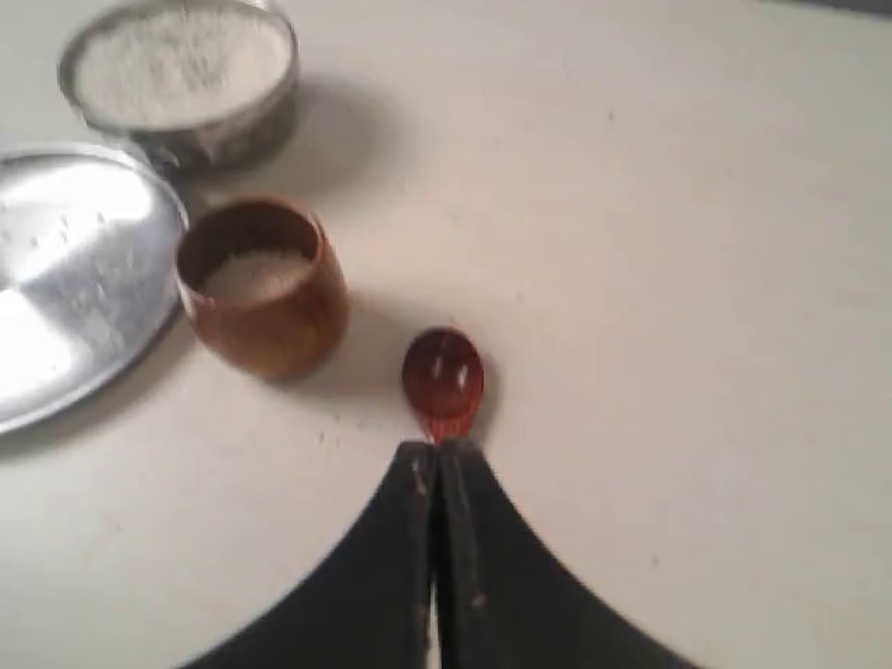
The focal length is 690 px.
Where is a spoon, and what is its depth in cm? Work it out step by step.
Pixel: (441, 365)
Endpoints: (403, 385), (482, 385)
Span in pixels = 482 - 403 = 79 px
True span ≈ 3.9 cm
Depth = focal length * true span / span in pixels = 690 * 3.9 / 79 = 34.1 cm
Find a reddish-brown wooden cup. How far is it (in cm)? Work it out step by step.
Pixel: (273, 337)
Endpoints: (228, 204), (297, 374)
Span in pixels = sqrt((297 - 228)^2 + (374 - 204)^2) = 183 px
True span ≈ 8.8 cm
Depth = focal length * true span / span in pixels = 690 * 8.8 / 183 = 33.2 cm
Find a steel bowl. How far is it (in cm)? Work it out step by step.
Pixel: (227, 140)
Endpoints: (60, 86), (297, 86)
Span in pixels = 297 - 60 = 237 px
True span ≈ 13.3 cm
Depth = focal length * true span / span in pixels = 690 * 13.3 / 237 = 38.7 cm
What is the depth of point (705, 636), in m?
0.289
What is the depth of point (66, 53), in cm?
41.4
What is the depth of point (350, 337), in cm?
37.0
